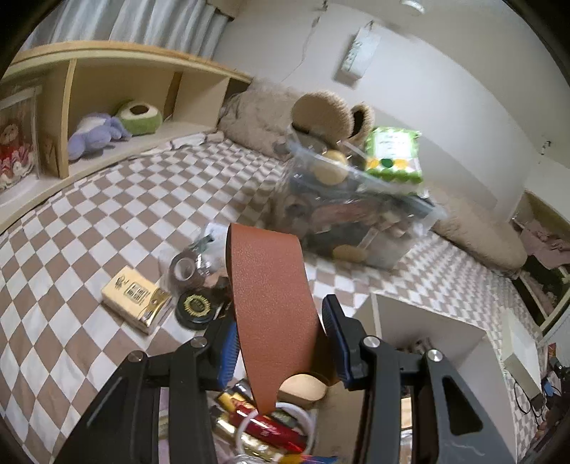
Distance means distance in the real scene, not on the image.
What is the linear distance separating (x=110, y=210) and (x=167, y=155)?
0.309 meters

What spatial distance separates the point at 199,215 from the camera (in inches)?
16.01

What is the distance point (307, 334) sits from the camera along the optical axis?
0.103 m

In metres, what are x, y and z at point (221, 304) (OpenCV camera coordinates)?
(-0.081, 0.079, 0.274)

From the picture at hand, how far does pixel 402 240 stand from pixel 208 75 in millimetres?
958

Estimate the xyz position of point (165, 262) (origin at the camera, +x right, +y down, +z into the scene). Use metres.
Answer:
(-0.169, 0.025, 0.282)

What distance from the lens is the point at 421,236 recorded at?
1.422 ft

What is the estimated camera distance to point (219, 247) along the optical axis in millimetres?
302

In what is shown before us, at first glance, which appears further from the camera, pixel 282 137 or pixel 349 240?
pixel 282 137

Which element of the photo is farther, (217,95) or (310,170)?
(217,95)

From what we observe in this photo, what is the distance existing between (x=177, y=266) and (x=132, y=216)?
16.4 cm

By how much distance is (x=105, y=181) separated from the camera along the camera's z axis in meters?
0.342

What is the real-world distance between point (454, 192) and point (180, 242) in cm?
129.8

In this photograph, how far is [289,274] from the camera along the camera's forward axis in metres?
0.119

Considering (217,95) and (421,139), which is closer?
(217,95)

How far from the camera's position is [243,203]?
0.498m

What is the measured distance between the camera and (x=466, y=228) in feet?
2.586

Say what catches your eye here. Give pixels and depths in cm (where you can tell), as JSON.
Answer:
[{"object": "open white box", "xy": [428, 325], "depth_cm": 23.1}, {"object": "black round tin", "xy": [196, 307], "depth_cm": 23.9}, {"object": "green pack", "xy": [392, 154], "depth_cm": 34.0}, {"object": "yellow tissue pack", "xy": [134, 298], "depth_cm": 19.5}, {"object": "wooden shelf", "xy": [107, 107]}, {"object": "white ring", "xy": [274, 428]}]
